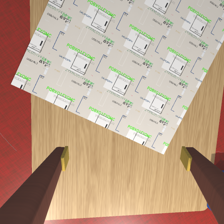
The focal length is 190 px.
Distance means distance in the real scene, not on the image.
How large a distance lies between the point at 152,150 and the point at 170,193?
0.070 m

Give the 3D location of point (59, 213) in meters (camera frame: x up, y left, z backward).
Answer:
(-0.132, 0.068, -0.254)

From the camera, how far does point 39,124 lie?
23.3 centimetres

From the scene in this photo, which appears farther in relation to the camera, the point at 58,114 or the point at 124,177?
the point at 124,177

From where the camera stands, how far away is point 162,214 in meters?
0.278

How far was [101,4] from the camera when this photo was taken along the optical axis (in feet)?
0.735

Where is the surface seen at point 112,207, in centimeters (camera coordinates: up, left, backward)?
(-13.0, -0.1, -26.4)

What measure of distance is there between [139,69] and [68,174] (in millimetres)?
160

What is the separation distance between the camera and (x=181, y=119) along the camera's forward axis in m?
0.260

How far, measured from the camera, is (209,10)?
0.244 m

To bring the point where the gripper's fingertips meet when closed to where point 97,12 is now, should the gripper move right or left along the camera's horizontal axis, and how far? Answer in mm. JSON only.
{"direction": "left", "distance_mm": 26}

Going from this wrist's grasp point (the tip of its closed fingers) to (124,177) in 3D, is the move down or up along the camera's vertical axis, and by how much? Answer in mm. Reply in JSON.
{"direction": "down", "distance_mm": 59}

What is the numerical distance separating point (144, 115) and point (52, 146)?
0.122m

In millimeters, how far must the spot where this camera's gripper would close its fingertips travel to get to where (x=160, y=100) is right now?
132

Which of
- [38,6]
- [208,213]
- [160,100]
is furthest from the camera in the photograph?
[208,213]

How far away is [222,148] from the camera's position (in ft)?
0.909

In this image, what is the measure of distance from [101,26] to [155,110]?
12.3cm

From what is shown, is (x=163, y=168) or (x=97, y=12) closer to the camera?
(x=97, y=12)

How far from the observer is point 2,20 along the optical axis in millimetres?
212

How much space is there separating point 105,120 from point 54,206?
0.426ft

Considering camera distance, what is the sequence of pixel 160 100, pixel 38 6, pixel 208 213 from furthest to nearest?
pixel 208 213 > pixel 160 100 > pixel 38 6

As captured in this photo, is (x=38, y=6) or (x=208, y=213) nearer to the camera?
(x=38, y=6)

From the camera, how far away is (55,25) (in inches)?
8.65

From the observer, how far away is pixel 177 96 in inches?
10.03

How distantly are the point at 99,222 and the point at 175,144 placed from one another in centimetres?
14.8

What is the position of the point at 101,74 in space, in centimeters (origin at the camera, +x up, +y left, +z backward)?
(4.6, 1.3, -23.6)

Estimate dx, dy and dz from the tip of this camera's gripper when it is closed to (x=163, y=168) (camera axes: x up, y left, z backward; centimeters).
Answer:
(-4.9, -6.1, -12.8)
